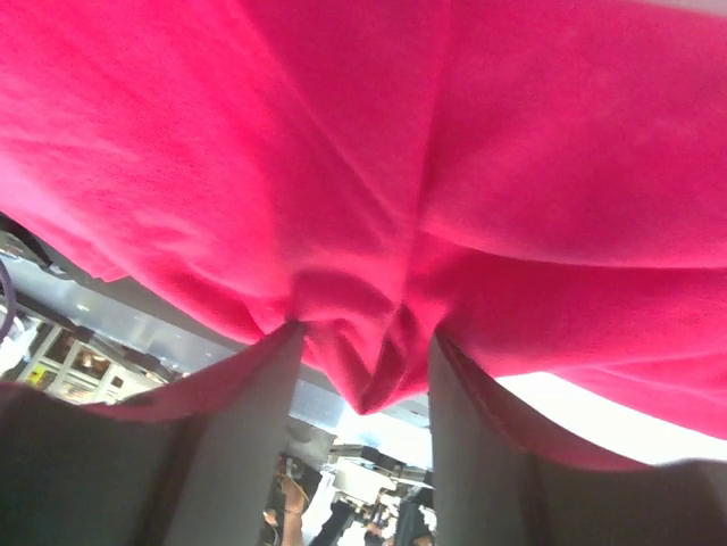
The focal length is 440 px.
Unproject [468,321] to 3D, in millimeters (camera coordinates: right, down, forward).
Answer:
(38, 12, 144)

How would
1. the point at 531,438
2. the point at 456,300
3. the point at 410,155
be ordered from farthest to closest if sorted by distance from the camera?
the point at 456,300, the point at 410,155, the point at 531,438

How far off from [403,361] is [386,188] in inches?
2.92

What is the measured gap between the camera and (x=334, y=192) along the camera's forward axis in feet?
0.411

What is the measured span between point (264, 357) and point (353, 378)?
0.066m

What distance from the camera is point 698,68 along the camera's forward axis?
0.255ft

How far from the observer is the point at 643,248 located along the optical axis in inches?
4.37

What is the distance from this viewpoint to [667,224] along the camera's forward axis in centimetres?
10.5

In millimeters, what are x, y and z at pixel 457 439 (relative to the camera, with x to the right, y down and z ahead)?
(24, 36, 101)

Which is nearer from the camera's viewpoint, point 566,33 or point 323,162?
point 566,33

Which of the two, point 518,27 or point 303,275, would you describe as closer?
point 518,27

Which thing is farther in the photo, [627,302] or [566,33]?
[627,302]

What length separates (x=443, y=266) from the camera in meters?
0.139

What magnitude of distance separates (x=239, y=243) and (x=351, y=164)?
0.058m

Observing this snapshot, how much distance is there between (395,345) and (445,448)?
0.054m

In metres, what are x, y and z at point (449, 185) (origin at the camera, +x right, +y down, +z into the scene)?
(0.024, -0.026, 0.112)

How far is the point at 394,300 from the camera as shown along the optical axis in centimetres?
14.9

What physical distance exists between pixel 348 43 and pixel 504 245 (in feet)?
0.220

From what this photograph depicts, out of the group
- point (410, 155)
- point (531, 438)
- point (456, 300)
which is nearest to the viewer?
point (531, 438)

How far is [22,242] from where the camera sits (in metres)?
0.312

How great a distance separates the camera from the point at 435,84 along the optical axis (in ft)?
0.301

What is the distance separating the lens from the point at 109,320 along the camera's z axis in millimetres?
517

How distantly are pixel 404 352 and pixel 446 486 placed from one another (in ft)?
0.197
